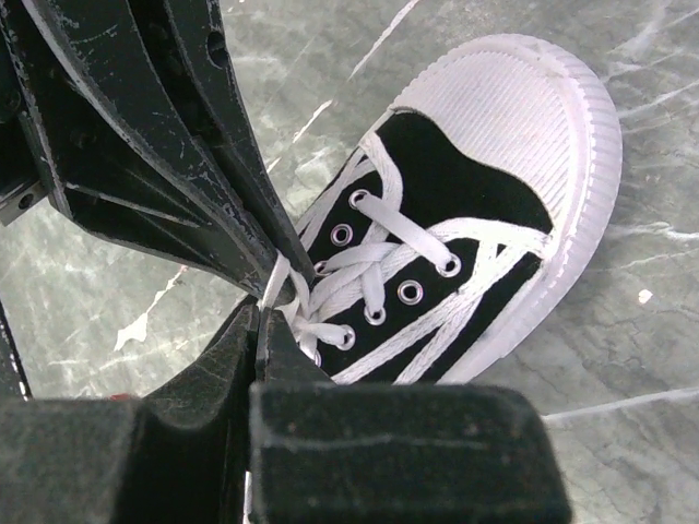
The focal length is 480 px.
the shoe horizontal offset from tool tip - Right: 6.4 cm.
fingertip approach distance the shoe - 3.2 cm.
